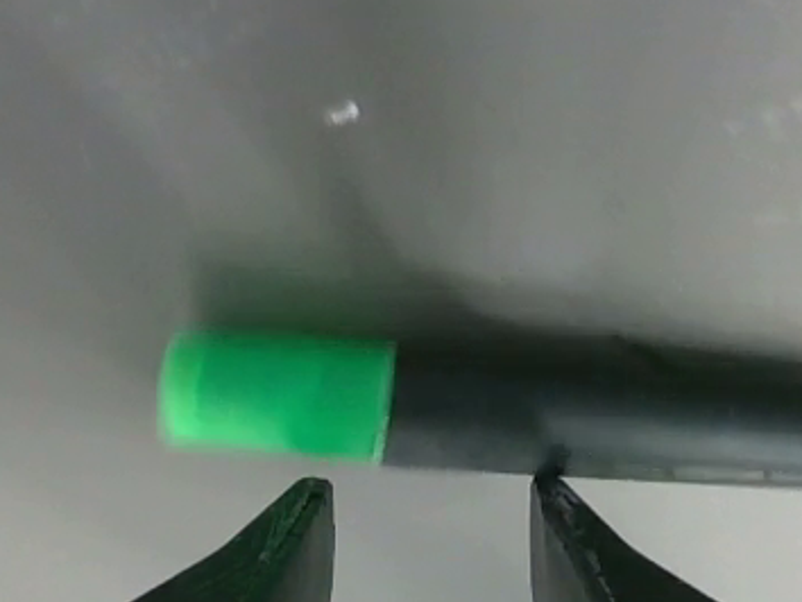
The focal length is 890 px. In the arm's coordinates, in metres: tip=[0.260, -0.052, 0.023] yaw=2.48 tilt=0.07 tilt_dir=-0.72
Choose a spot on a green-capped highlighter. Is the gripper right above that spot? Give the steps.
Green-capped highlighter: pixel (587, 413)
Spot straight below the gripper: (433, 428)
Gap right in the picture ≈ 0.025 m
Gap up in the picture ≈ 0.020 m
Picture right, in the arm's axes = (cos(yaw), sin(yaw)) = (cos(2.48), sin(2.48)) = (-0.789, 0.614)
Picture up, in the arm's axes = (-sin(yaw), cos(yaw)) = (-0.614, -0.789)
Move = gap right · picture right + gap up · picture up = 0.025 · (-0.789, 0.614) + 0.020 · (-0.614, -0.789) = (-0.032, 0.000) m
New position = tip + move = (0.260, -0.052) + (-0.032, 0.000) = (0.228, -0.052) m
Distance to move = √((-0.032)² + 0.000²) = 0.032 m
Lined up (within 0.02 m)? 0.032 ≥ 0.02, so no
